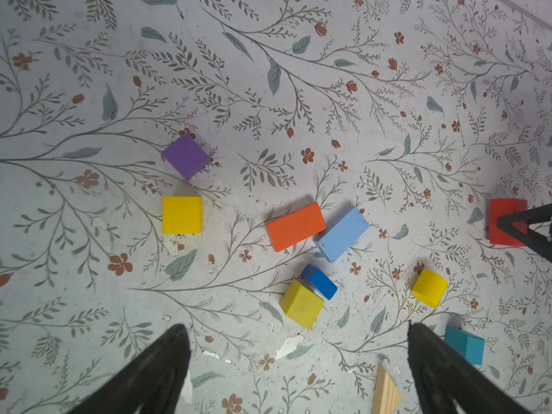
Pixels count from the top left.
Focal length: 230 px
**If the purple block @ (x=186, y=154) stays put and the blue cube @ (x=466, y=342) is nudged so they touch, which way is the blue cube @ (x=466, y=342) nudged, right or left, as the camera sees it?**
Left.

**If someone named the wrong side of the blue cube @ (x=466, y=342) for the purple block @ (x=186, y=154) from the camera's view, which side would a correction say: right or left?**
Left.

